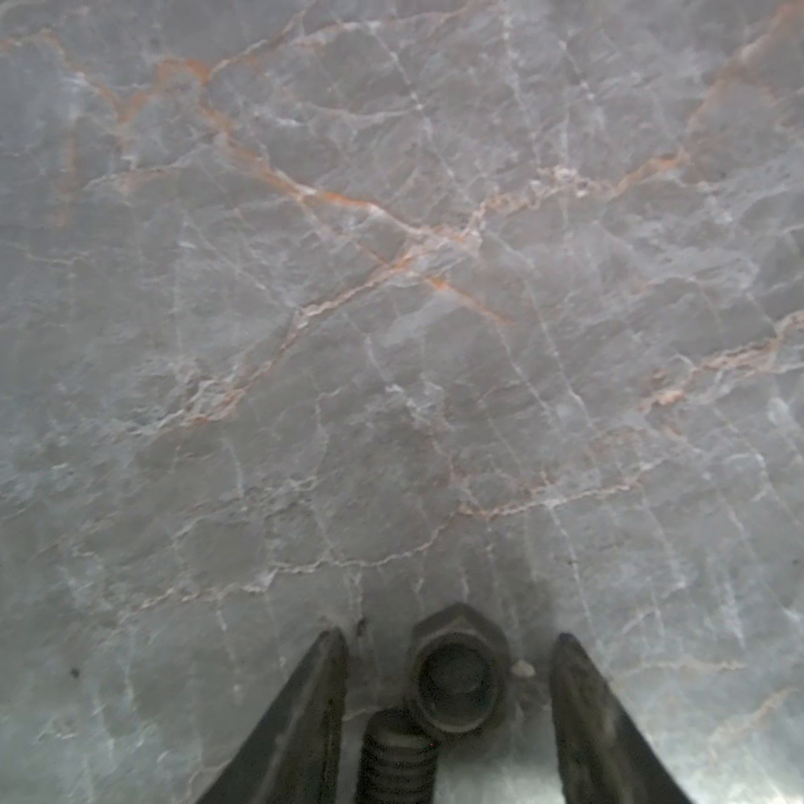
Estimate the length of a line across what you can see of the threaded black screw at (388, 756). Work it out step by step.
True size ≈ 1.5 cm
Edges: (360, 753), (437, 763)
Size in pixels = √((437 − 360)² + (763 − 753)²) = 78 px
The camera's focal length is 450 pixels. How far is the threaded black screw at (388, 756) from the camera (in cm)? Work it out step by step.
Depth = focal length × true size / size in pixels = 450 × 1.5 / 78 = 8.7 cm
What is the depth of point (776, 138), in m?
0.11
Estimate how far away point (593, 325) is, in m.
0.10
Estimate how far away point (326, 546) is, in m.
0.10
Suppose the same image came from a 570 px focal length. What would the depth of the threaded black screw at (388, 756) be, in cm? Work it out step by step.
Depth = focal length × true size / size in pixels = 570 × 1.5 / 78 = 11.0 cm
